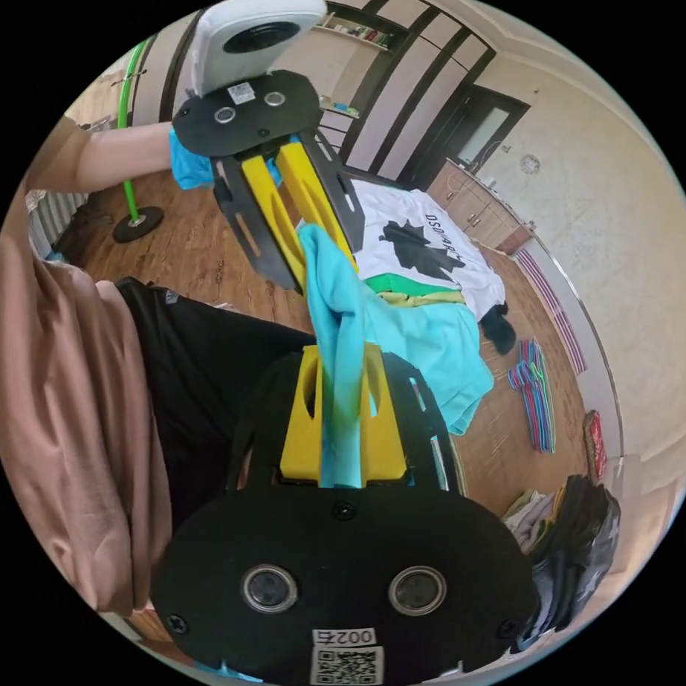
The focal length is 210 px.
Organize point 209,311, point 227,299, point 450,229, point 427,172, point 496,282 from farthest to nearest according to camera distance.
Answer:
1. point 427,172
2. point 227,299
3. point 450,229
4. point 496,282
5. point 209,311

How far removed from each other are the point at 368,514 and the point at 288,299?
129.6 centimetres

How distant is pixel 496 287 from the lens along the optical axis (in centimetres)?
68.6

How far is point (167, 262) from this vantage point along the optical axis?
1.054 meters

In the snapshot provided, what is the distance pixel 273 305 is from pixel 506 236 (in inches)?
87.34

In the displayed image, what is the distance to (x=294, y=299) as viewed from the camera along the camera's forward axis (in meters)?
1.266

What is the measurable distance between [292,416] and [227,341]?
0.774 feet

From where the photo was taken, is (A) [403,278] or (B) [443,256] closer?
(A) [403,278]

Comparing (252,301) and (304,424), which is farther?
(252,301)

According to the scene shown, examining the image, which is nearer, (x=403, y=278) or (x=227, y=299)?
(x=403, y=278)

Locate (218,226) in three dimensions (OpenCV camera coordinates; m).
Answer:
(-0.983, -0.923, 1.332)

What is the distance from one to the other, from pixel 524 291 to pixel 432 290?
158.0 cm

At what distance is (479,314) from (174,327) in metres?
0.897

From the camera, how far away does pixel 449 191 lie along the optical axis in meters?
1.924

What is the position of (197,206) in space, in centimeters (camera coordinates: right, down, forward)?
(-129.5, -121.7, 136.3)

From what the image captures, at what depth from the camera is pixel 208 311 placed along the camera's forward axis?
0.877ft

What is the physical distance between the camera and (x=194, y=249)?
1168 millimetres

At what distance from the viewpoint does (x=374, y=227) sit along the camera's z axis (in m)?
0.608

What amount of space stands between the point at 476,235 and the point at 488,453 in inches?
87.62

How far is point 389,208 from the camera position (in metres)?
0.699

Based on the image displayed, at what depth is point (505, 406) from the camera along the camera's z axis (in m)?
0.580

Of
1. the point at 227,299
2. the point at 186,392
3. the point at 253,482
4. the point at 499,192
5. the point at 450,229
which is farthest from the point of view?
the point at 499,192

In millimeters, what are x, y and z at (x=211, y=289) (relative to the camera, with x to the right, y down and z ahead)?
(-794, -326, 1098)
